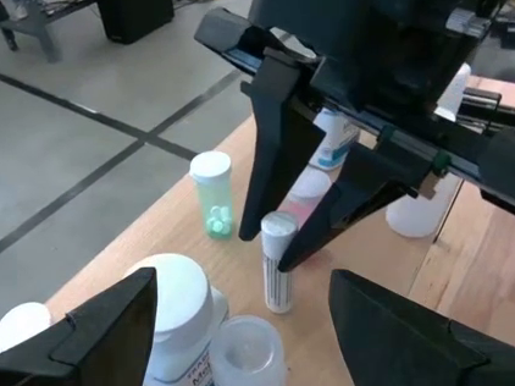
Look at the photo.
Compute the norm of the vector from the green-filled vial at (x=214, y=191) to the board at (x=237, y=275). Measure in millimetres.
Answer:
58 millimetres
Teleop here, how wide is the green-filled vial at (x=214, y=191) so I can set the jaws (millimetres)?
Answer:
23 millimetres
